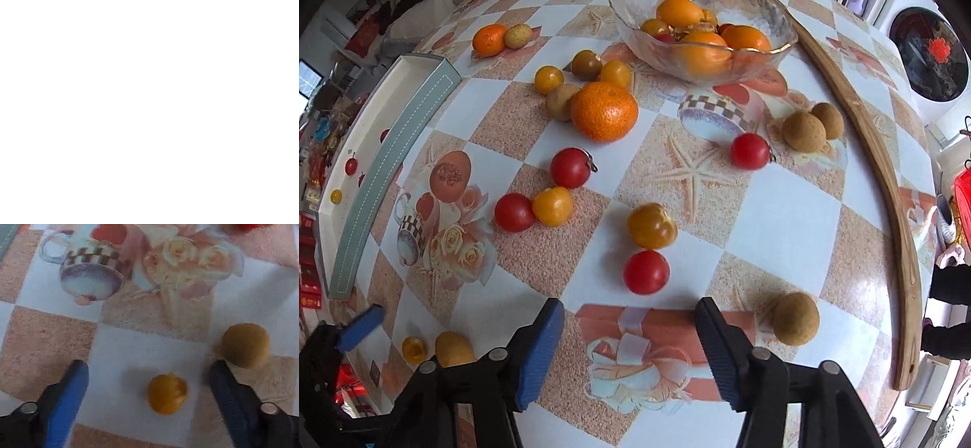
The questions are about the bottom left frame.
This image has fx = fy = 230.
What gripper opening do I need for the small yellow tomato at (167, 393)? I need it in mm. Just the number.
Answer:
20
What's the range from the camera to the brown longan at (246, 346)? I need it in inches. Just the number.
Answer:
4.2
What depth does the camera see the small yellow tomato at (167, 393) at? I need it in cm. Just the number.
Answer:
10.1
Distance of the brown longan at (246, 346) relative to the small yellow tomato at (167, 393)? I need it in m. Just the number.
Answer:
0.046
